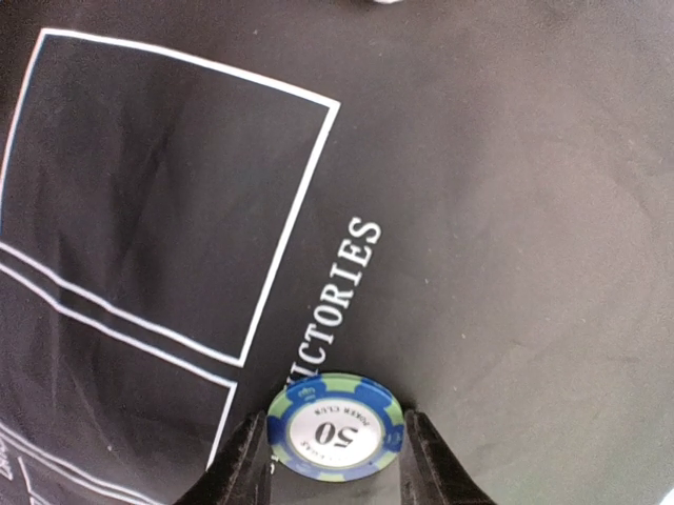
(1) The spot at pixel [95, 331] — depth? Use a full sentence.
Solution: In camera coordinates, the spot at pixel [95, 331] has a depth of 3.5 in.
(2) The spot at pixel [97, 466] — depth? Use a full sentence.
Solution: In camera coordinates, the spot at pixel [97, 466] has a depth of 4.0 in.
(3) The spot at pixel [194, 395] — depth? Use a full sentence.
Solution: In camera coordinates, the spot at pixel [194, 395] has a depth of 3.7 in.
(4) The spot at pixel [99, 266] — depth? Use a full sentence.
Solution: In camera coordinates, the spot at pixel [99, 266] has a depth of 3.3 in.
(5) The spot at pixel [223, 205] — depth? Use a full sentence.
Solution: In camera coordinates, the spot at pixel [223, 205] has a depth of 3.2 in.
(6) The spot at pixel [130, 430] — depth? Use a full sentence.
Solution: In camera coordinates, the spot at pixel [130, 430] has a depth of 3.8 in.
